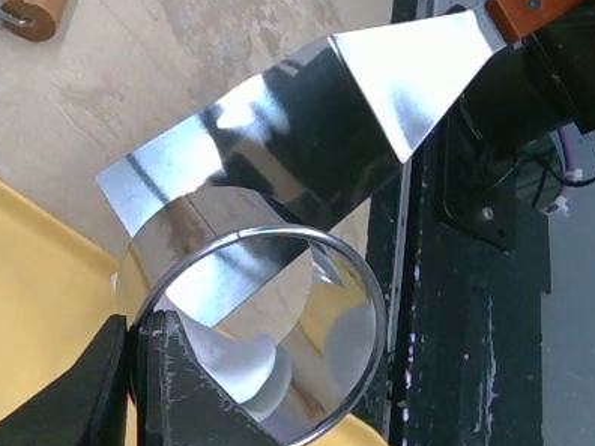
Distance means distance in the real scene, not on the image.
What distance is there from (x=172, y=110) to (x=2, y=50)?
95 mm

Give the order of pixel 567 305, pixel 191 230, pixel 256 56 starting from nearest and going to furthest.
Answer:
pixel 191 230 < pixel 256 56 < pixel 567 305

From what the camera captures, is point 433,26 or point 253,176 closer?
point 253,176

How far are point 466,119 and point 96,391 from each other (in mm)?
425

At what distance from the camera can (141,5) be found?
362mm

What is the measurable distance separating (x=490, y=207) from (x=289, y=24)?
7.50 inches

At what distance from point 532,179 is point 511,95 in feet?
0.310

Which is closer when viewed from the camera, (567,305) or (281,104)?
(281,104)

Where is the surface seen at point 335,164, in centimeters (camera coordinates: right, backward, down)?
(1.4, -27.5, -2.4)

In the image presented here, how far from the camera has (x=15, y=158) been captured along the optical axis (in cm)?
28.6

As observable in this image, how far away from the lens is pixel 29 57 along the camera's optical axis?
1.006 feet

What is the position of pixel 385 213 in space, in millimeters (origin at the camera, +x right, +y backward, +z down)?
(57, -457, -6)

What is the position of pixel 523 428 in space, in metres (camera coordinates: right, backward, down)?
(0.137, -0.432, 0.128)

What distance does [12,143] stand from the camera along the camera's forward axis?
0.287m

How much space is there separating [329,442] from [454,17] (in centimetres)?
21.3

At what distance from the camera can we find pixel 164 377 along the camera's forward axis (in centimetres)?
10.4

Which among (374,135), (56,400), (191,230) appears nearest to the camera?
(56,400)

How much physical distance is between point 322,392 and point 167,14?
28.2cm

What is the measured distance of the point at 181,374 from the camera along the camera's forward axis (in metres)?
0.106

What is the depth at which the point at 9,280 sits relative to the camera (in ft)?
0.867

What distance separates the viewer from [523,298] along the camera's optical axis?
47.7 centimetres

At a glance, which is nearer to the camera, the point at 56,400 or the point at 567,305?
the point at 56,400

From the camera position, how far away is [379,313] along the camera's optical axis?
152 mm
